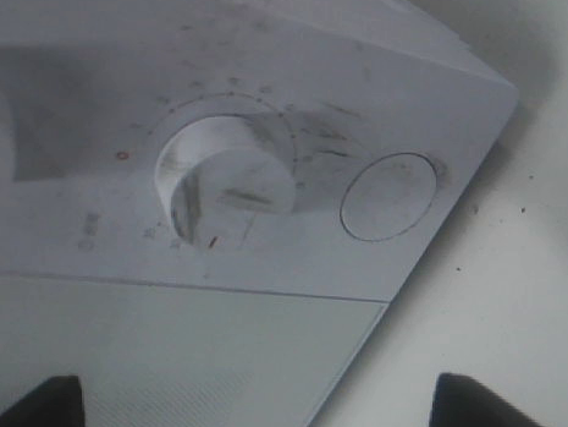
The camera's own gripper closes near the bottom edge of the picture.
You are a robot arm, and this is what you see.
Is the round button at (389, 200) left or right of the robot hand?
right
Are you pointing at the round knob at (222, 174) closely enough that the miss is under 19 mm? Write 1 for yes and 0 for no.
0
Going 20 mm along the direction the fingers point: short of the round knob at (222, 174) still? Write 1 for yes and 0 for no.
1
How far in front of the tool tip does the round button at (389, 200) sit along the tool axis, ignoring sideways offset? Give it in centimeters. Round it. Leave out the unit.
10
